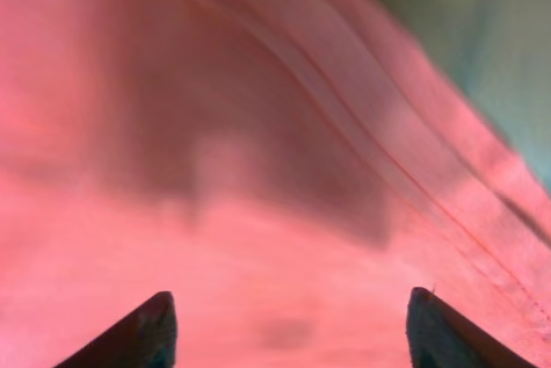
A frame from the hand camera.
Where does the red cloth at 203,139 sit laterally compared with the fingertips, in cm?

left by 2.6 cm

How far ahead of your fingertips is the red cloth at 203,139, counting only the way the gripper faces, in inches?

about 1.4 in

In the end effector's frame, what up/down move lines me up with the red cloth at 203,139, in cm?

up by 3.6 cm

